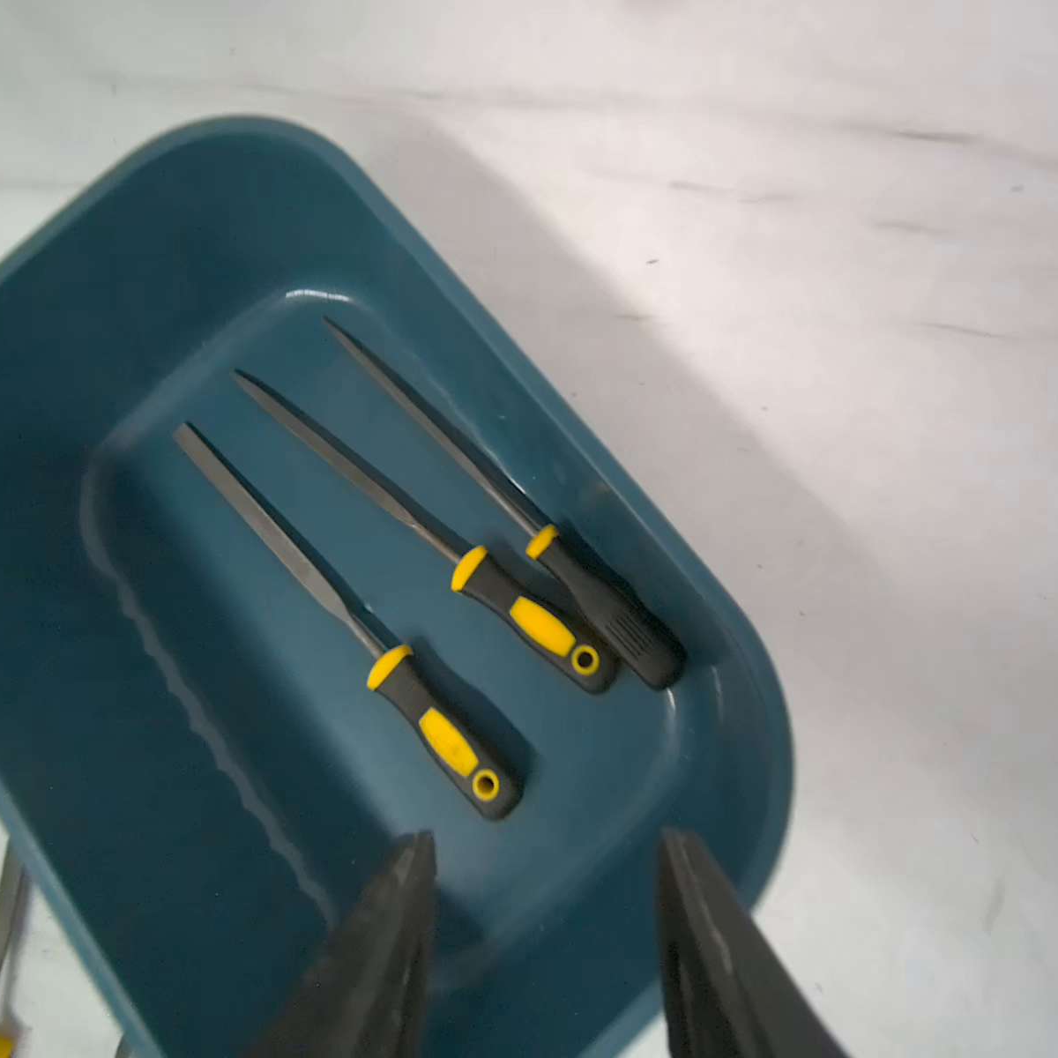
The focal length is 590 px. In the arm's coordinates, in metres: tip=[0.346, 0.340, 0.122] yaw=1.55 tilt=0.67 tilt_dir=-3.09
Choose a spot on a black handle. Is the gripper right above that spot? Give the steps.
Black handle: at (617, 614)
Spot straight below the gripper: (571, 765)
Offset right in the image ≈ 0.015 m
Offset up in the image ≈ 0.043 m
Image right, in the arm's axes = (cos(yaw), sin(yaw)) = (cos(1.55), sin(1.55)) = (0.021, 1.000)
Image up, in the arm's axes = (-sin(yaw), cos(yaw)) = (-1.000, 0.021)
Move = offset right × image right + offset up × image up = 0.015 × (0.021, 1.000) + 0.043 × (-1.000, 0.021) = (-0.043, 0.016) m
Goal = tip + move = (0.346, 0.340) + (-0.043, 0.016) = (0.303, 0.356) m
Length of the move = √((-0.043)² + 0.016²) = 0.046 m
Lined up (within 0.02 m)? 0.046 ≥ 0.02, so no
